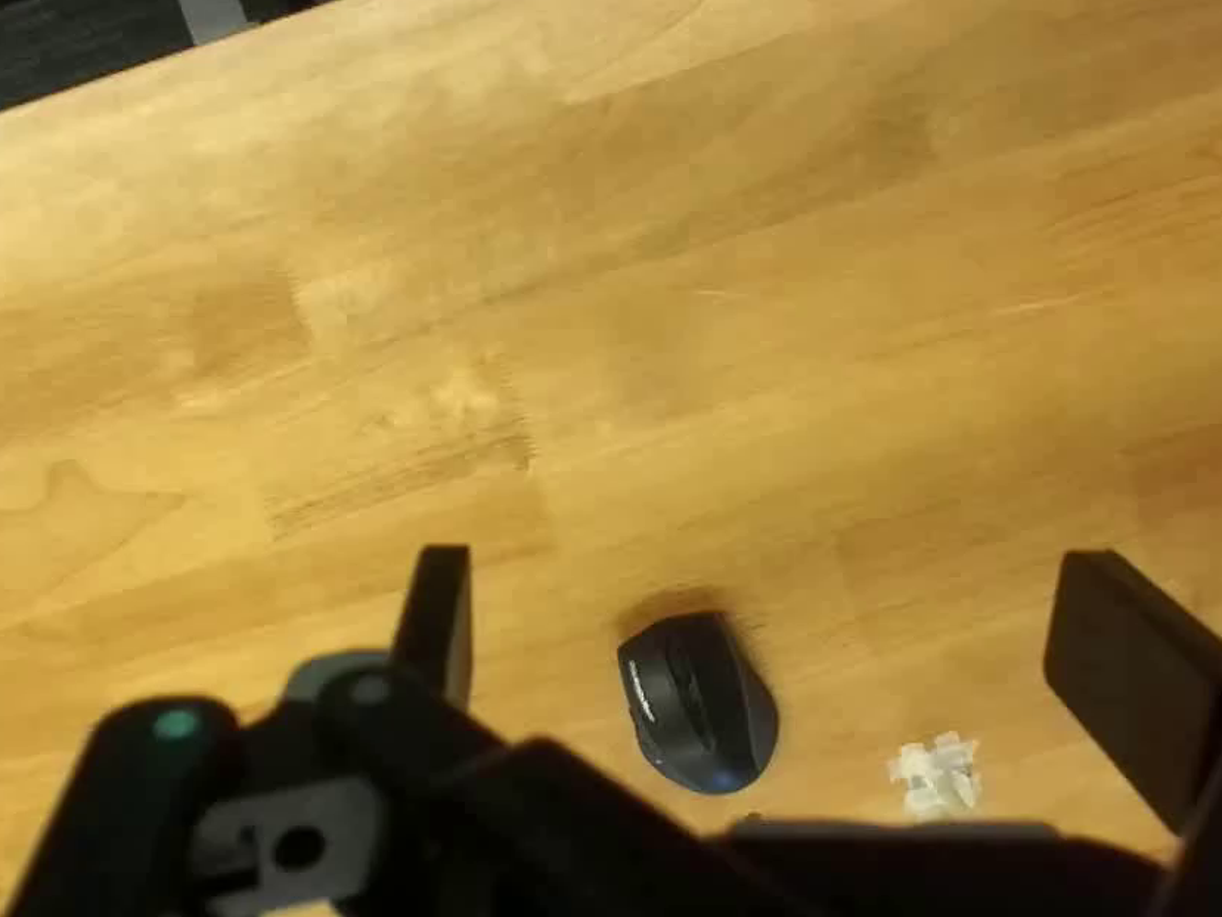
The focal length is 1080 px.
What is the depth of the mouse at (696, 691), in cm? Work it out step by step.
Real size ≈ 9.2 cm
Endpoints: (673, 616), (729, 792)
Size in pixels = √((729 - 673)² + (792 - 616)²) = 185 px
Distance = focal length · real size / size in pixels = 1080 · 9.2 / 185 = 53.7 cm
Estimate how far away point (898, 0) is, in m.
0.472
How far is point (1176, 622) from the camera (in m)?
0.133
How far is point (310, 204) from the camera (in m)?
0.493
